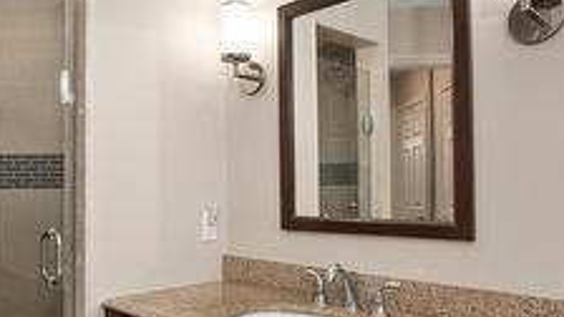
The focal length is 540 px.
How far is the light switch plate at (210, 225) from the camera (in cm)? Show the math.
Endpoints: (209, 204), (209, 242)
Real size ≈ 15.4 cm
Size in pixels = 242 - 204 = 38 px
Depth = focal length · real size / size in pixels = 540 · 15.4 / 38 = 218.8 cm
